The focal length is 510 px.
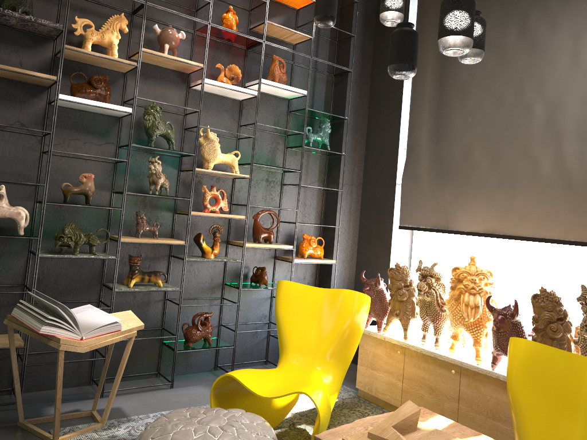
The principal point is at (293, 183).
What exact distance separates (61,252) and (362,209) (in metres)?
2.70

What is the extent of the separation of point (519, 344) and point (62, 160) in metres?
3.02

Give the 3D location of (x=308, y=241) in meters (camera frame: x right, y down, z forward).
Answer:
(0.14, 0.52, 4.56)

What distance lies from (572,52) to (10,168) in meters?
3.83

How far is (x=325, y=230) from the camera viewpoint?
4848 millimetres

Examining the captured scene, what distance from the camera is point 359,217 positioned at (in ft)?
16.1

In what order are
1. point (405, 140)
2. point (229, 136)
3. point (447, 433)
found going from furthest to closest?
point (405, 140), point (229, 136), point (447, 433)

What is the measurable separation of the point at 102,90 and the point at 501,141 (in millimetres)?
2897

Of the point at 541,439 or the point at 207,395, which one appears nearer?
the point at 541,439

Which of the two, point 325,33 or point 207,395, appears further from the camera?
point 325,33

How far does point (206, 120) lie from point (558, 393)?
10.1 feet

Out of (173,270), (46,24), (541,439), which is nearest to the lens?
(541,439)

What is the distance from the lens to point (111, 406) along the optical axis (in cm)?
299

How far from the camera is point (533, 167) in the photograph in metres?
3.57

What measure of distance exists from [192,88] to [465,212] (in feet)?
7.78

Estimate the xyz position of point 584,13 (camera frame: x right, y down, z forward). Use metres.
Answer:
(1.95, -1.14, 3.41)

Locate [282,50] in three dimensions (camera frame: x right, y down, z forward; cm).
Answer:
(-10, -121, 461)

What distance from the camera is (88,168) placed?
3615 millimetres

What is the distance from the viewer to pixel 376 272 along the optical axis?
466cm

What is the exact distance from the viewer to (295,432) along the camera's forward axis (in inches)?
123

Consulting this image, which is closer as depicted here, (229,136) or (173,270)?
(173,270)

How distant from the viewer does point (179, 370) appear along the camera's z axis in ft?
13.2

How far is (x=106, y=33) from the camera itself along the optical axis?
351 cm
